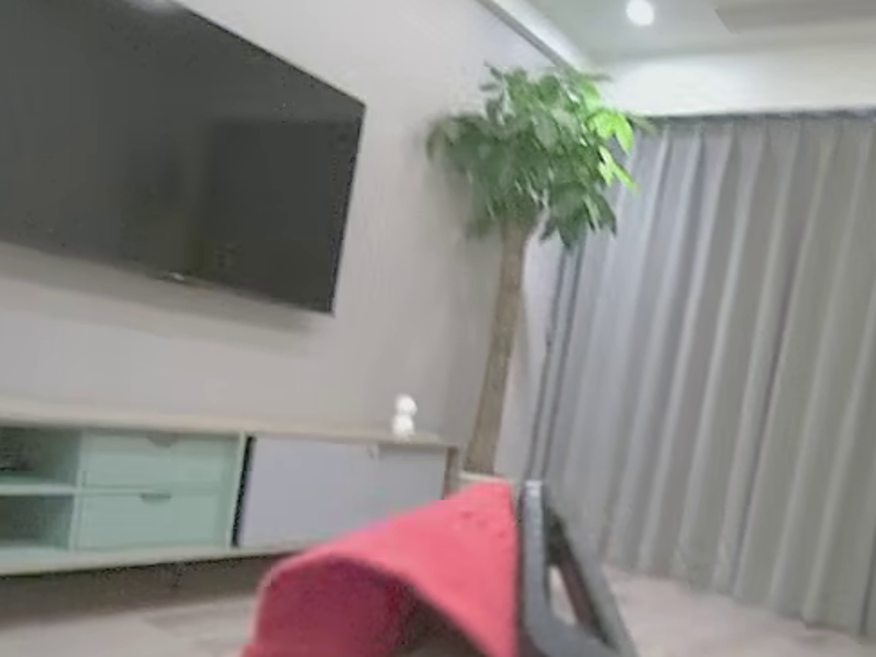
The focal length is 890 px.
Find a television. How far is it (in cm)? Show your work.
Position in the image: (152, 156)
Edges: (127, 265), (185, 8)
Size in pixels = √((185 - 127)² + (265 - 8)²) = 263 px
Physical size ≈ 69.8 cm
Depth = focal length · physical size / size in pixels = 890 · 69.8 / 263 = 236.2 cm
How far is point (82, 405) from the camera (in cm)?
230.1
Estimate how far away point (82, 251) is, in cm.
222.4
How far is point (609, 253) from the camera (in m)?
4.090
